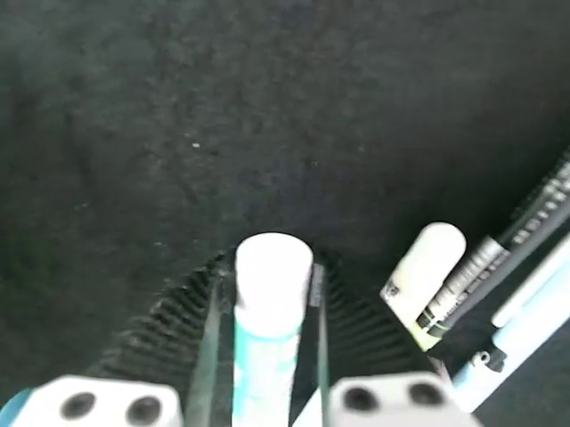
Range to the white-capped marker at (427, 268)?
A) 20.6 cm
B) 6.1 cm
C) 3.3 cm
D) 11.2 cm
D) 11.2 cm
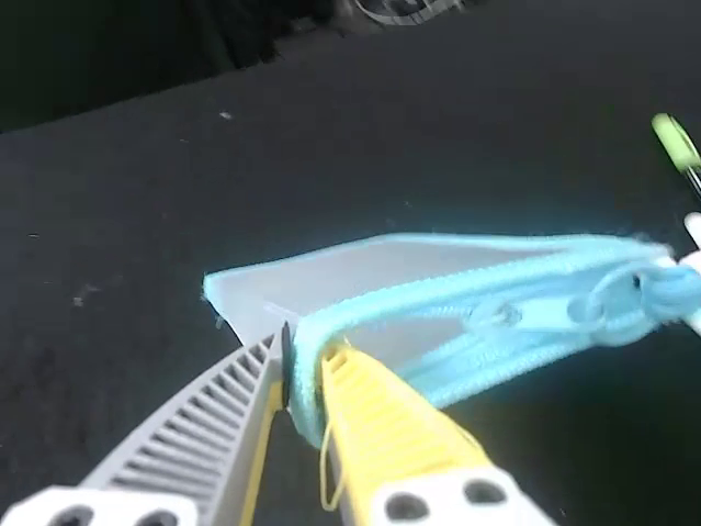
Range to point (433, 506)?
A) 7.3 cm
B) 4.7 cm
A) 7.3 cm
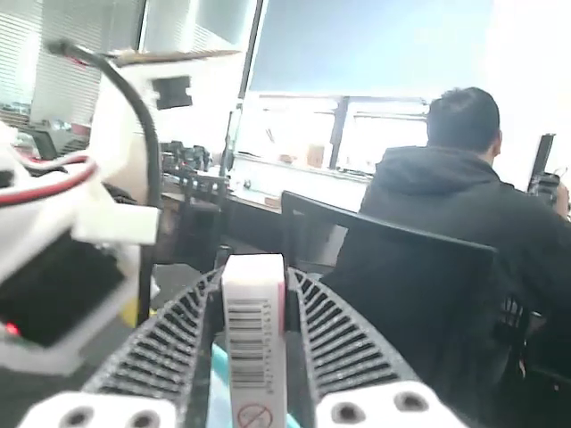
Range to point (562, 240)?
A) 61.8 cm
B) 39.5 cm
A) 61.8 cm
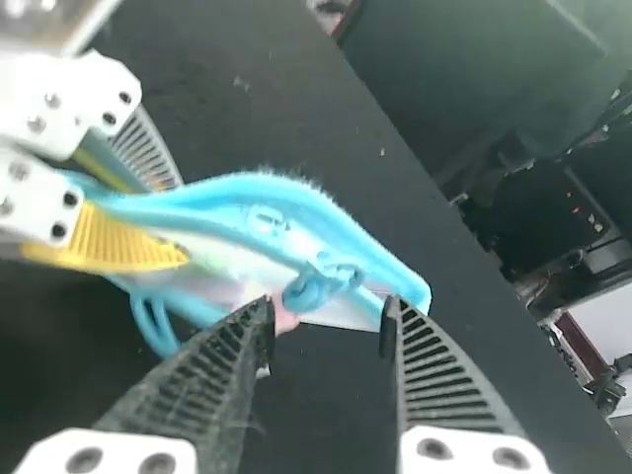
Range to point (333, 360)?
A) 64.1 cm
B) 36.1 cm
B) 36.1 cm
